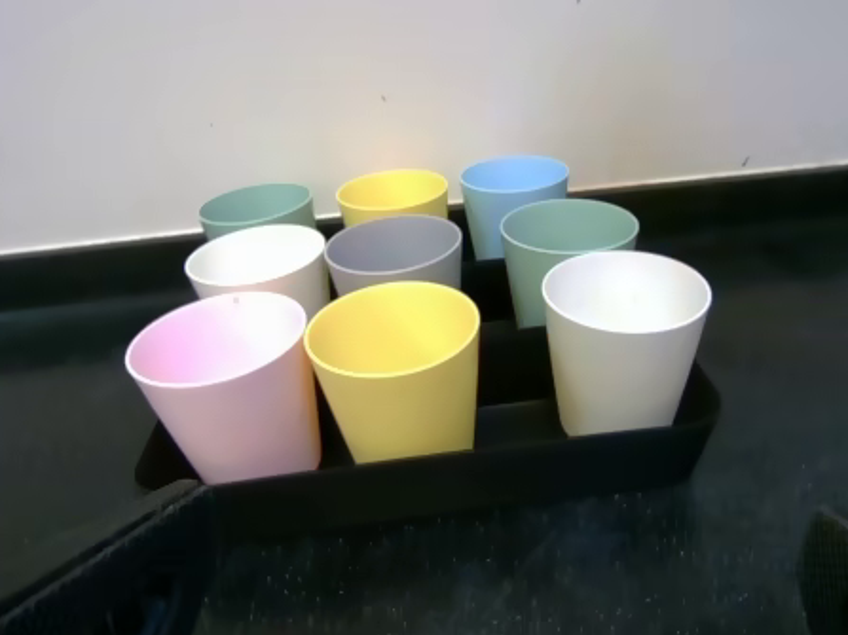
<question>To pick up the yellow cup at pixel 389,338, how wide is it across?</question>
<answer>66 mm.</answer>
